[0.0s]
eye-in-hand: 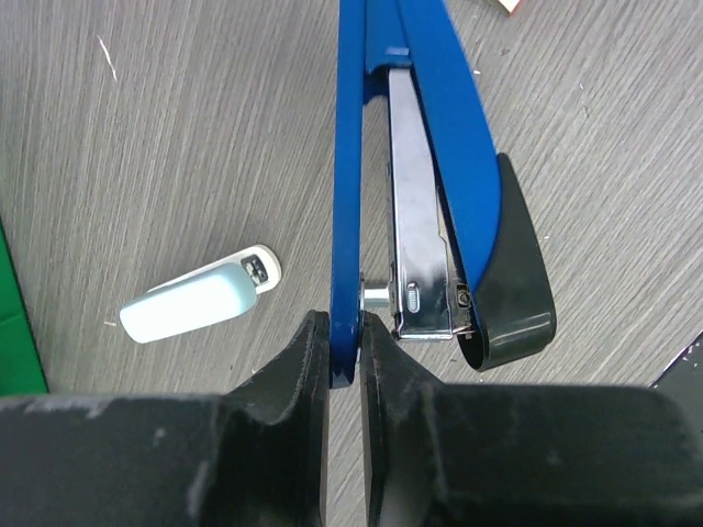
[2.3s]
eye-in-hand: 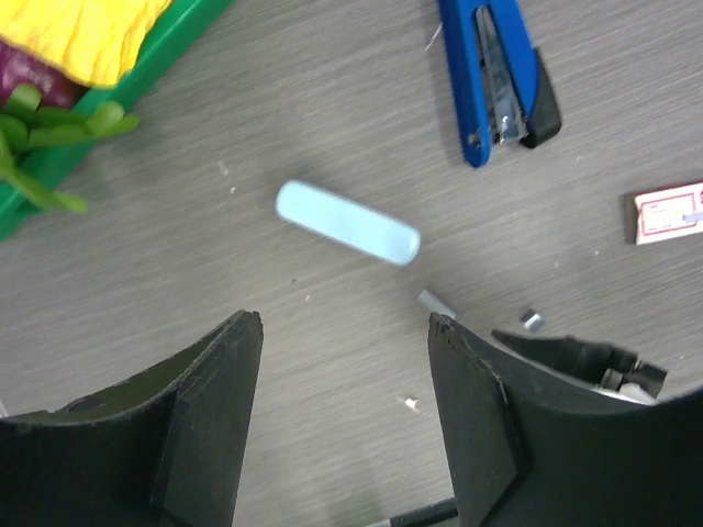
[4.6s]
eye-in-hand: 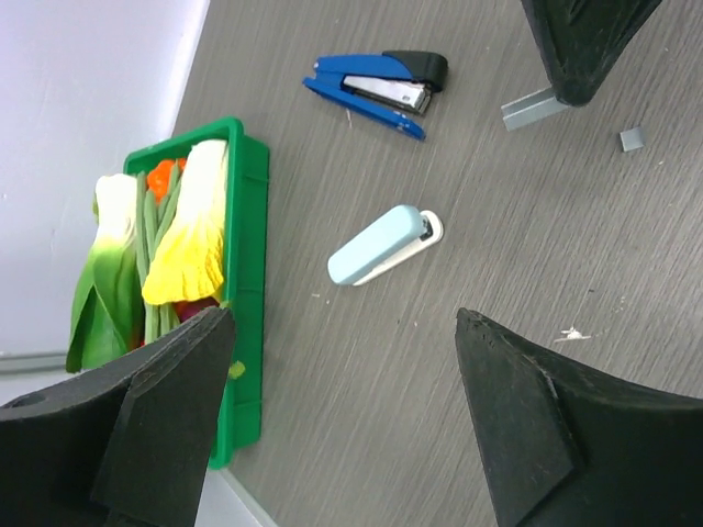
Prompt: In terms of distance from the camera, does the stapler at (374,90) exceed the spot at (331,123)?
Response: no

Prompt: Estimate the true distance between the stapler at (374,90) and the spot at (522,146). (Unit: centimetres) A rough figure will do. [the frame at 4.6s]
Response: approx. 14 centimeters

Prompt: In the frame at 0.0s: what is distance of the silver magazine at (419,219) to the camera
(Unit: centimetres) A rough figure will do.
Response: approx. 14 centimeters

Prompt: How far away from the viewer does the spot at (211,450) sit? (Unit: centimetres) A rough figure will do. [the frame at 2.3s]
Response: approx. 10 centimeters

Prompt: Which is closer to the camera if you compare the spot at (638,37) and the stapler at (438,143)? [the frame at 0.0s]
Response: the stapler at (438,143)

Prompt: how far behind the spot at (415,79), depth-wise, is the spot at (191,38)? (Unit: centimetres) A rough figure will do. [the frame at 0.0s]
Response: approx. 9 centimeters

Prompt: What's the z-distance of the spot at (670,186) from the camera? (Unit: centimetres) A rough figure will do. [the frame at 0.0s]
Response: approx. 21 centimeters

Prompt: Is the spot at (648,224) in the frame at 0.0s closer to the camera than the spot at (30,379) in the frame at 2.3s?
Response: yes

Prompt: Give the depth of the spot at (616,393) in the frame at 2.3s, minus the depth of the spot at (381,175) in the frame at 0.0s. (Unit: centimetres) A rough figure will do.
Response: -6 centimeters

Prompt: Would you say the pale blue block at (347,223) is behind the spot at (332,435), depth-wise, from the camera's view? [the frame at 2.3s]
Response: no

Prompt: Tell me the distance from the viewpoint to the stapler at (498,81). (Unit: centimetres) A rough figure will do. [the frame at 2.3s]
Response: approx. 30 centimeters

